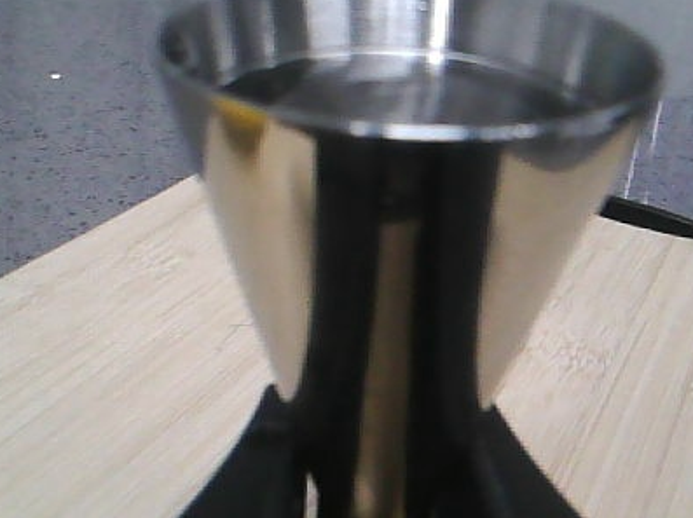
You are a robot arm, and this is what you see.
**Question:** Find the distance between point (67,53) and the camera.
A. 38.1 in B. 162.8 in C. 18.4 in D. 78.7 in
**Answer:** C

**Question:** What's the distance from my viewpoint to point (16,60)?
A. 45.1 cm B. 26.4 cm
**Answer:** A

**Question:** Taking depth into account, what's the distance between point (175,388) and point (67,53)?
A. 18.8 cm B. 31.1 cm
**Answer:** B

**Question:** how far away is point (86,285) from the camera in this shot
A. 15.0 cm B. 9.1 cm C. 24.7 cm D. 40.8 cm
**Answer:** C

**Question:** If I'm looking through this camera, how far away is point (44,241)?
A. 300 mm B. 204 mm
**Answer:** A

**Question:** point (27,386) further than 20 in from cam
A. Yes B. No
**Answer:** B

